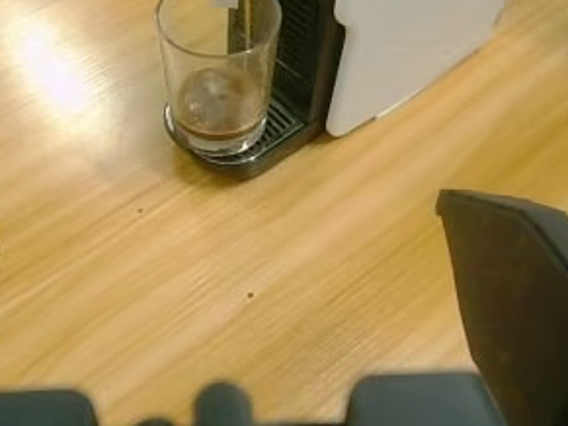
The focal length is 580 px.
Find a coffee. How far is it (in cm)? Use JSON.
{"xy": [219, 114], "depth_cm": 35.2}
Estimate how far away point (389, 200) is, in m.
0.39
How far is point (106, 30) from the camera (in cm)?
48.4
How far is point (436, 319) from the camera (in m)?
0.35
